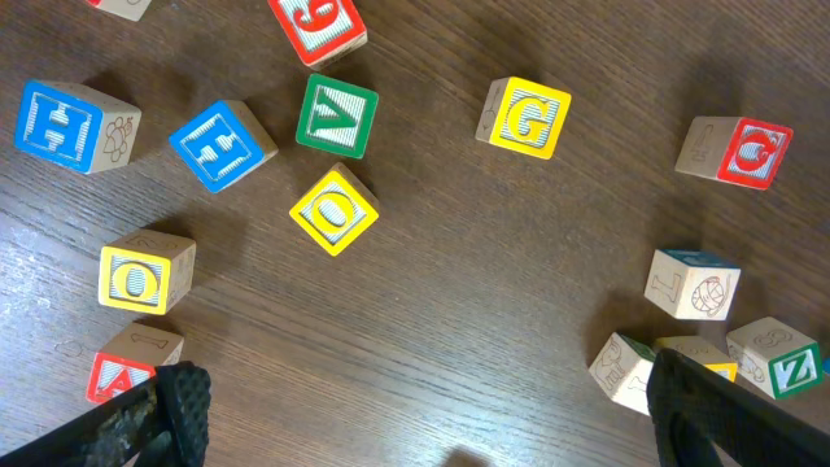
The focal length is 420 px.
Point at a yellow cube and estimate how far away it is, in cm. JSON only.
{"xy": [335, 209], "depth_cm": 19.3}
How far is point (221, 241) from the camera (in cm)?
22.4
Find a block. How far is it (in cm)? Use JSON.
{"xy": [75, 122], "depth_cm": 17.3}
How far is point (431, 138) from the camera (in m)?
0.218
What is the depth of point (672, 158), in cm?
23.1
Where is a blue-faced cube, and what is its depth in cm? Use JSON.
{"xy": [223, 143], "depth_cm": 18.0}
